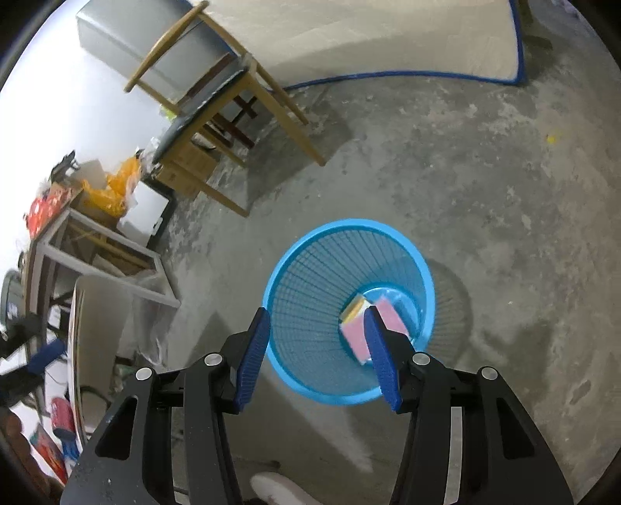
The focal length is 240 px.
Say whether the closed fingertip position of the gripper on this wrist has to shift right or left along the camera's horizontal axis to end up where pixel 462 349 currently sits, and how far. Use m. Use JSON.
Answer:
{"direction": "right", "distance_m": 0.281}

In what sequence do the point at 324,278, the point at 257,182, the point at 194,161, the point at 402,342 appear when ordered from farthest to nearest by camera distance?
the point at 194,161
the point at 257,182
the point at 324,278
the point at 402,342

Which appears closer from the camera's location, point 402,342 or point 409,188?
point 402,342

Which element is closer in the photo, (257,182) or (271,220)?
(271,220)

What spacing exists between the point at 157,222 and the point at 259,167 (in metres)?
0.894

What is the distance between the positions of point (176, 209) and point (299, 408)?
1.361 meters

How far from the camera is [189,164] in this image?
1104 millimetres

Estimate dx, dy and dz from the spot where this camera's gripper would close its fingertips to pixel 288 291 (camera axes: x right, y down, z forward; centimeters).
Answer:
(-4.9, 2.3, 27.0)

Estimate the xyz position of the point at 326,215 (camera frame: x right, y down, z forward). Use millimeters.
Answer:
(28, -112, 660)

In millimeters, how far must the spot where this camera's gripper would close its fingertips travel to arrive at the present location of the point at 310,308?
303

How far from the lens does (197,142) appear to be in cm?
112.0

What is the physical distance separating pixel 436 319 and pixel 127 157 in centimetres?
220.3

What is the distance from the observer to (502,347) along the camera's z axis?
33.0 cm

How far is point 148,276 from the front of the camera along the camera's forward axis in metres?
0.961

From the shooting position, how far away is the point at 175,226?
1.236 meters

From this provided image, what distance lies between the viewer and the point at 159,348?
2.790 feet

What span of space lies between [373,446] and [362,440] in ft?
0.101

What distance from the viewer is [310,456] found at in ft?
1.413

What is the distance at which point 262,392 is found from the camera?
1.849 feet

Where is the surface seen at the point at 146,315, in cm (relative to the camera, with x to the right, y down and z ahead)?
(-81.3, 28.1, 89.9)

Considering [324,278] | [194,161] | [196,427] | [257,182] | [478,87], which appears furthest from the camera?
[194,161]

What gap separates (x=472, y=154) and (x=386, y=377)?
64.4 cm

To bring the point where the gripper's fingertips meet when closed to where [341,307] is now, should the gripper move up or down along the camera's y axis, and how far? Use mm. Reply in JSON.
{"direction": "down", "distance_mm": 67}

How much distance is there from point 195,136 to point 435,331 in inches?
55.21

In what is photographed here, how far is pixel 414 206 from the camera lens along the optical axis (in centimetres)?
53.3

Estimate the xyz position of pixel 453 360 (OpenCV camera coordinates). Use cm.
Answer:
(26.5, 20.2, 37.5)
